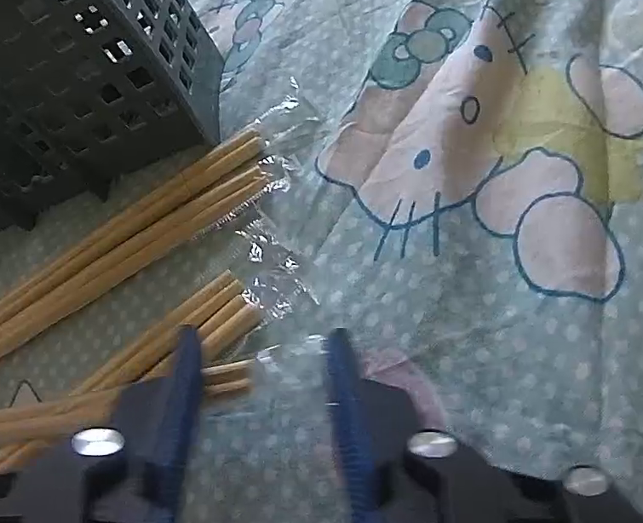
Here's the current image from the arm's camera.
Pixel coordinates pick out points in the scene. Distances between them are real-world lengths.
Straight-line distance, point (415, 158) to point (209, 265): 0.072 m.
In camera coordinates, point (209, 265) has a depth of 0.163 m.
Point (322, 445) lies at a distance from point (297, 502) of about 0.015 m.
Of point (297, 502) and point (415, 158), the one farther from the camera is point (415, 158).
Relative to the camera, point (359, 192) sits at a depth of 0.155 m.
